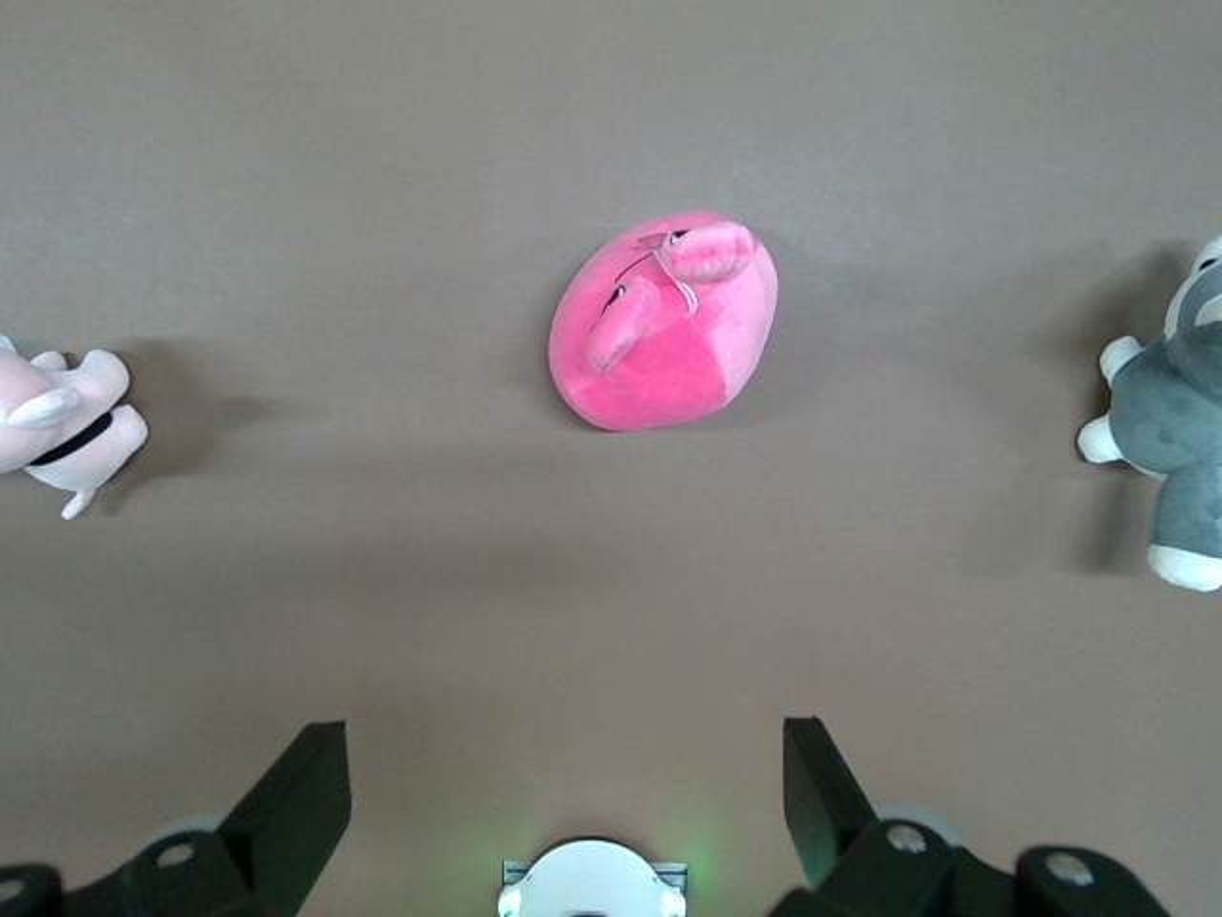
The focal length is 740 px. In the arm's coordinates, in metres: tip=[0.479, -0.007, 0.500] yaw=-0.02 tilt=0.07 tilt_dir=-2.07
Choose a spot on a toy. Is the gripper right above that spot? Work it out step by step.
Toy: at (663, 319)
Where the gripper would land: (614, 430)
Gap right in the picture: about 0.036 m
Gap up in the picture: about 0.094 m
Picture right, in the arm's axes = (cos(yaw), sin(yaw)) = (cos(-0.02), sin(-0.02)) = (1.000, -0.020)
Picture up, in the arm's axes = (-sin(yaw), cos(yaw)) = (0.020, 1.000)
Move = gap right * picture right + gap up * picture up = 0.036 * (1.000, -0.020) + 0.094 * (0.020, 1.000) = (0.038, 0.093) m
Goal = tip + move = (0.479, -0.007) + (0.038, 0.093) = (0.517, 0.086) m
Length of the move = sqrt(0.038^2 + 0.093^2) = 0.100 m
Lined up (within 0.02 m)? 0.100 >= 0.02, so no
